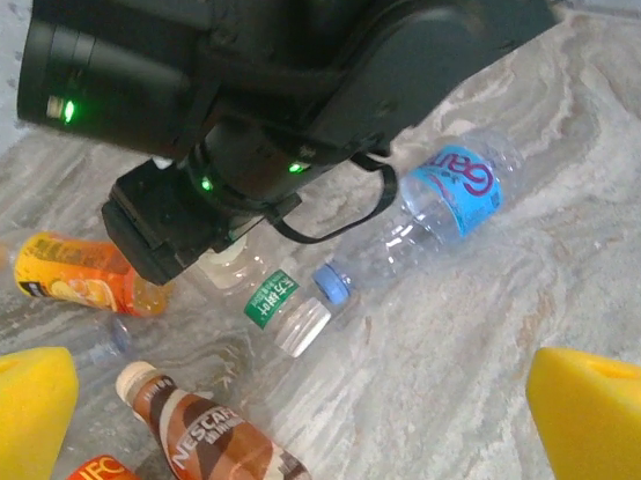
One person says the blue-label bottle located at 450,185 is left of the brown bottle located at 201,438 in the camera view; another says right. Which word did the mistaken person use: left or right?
Left.
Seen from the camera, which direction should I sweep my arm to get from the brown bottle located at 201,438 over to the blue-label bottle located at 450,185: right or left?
Right.
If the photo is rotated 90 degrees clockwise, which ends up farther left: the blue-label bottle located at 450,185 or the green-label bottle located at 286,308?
The green-label bottle.
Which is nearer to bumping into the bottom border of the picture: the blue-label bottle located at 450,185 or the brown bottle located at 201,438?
The brown bottle.
